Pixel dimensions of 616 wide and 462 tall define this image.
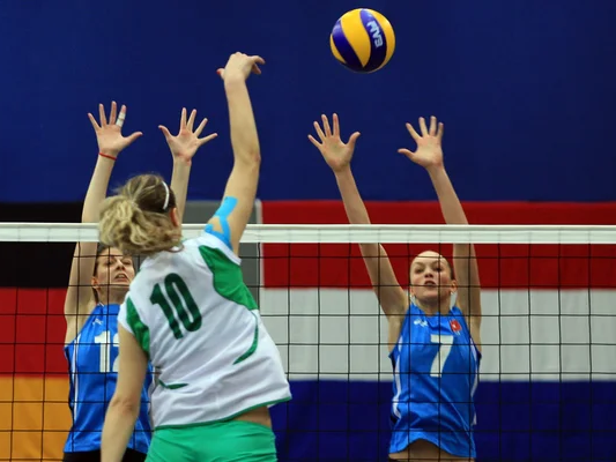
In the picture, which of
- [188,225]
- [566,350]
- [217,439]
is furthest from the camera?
[566,350]

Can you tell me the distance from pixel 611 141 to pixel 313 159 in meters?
1.93

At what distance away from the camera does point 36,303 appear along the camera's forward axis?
42.0ft

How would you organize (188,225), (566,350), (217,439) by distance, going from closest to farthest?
(217,439)
(188,225)
(566,350)

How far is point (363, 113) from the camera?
508 inches

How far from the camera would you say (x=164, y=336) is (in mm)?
5437

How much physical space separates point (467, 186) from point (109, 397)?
4430 mm

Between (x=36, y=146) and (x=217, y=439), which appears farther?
(x=36, y=146)

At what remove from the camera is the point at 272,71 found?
12898 mm

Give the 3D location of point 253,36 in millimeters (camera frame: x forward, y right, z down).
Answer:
(12921, -346, -1240)

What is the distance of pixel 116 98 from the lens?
1276 centimetres

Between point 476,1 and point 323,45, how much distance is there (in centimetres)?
104

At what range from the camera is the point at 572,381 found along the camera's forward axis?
12778 millimetres

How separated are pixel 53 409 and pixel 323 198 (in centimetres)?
213

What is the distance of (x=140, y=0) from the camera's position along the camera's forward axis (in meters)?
13.0

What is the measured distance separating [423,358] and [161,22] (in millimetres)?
4582

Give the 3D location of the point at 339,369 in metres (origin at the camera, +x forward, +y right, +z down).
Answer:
(12.74, 0.20, 0.87)

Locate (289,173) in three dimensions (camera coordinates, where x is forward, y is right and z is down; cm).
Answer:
(1279, -12, -36)

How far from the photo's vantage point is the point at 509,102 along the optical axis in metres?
13.0

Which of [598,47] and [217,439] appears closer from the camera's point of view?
[217,439]

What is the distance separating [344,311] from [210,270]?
744cm

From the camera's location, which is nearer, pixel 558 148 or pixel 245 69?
pixel 245 69

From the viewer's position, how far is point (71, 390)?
9.07 meters
